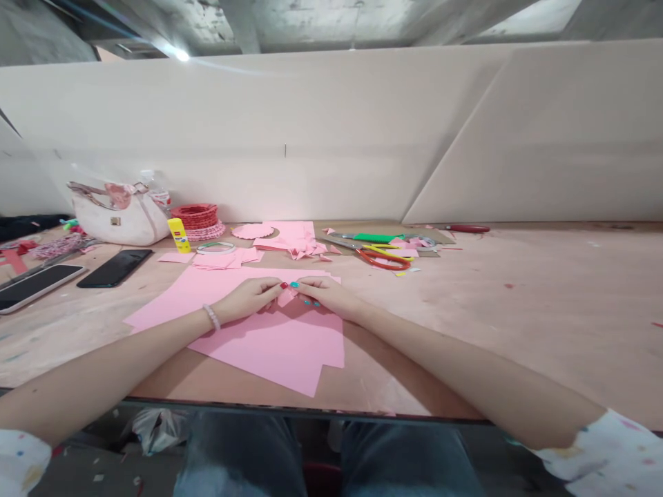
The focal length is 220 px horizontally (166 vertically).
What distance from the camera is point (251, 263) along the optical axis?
46.0cm

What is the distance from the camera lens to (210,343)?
0.262 metres

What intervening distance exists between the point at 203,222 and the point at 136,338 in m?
0.418

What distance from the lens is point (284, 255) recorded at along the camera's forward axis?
0.508 m

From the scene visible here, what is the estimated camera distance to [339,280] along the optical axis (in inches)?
17.69

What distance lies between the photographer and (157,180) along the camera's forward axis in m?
0.492

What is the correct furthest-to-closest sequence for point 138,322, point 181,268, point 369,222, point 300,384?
point 369,222 > point 181,268 > point 138,322 > point 300,384

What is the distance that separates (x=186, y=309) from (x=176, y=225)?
26.1cm

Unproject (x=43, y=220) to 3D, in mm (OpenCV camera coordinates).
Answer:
(-923, -121, 480)

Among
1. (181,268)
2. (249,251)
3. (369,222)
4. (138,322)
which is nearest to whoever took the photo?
(138,322)

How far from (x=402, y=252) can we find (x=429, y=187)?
27.7cm

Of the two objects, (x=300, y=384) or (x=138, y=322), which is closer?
(x=300, y=384)

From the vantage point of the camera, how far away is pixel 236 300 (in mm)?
282

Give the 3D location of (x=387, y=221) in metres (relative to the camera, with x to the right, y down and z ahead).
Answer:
(0.169, -0.117, 0.776)

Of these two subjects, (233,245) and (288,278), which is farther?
(233,245)

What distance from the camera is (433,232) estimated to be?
0.750m

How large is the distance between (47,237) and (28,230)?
0.297 ft

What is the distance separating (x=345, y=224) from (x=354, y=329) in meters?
0.451

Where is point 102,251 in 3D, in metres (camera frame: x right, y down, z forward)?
(-0.576, 0.011, 0.421)

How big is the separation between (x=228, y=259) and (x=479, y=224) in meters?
0.817

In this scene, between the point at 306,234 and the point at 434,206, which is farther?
the point at 434,206

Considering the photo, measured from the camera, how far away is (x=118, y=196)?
0.425 m

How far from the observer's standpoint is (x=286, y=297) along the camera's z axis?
33.1 centimetres
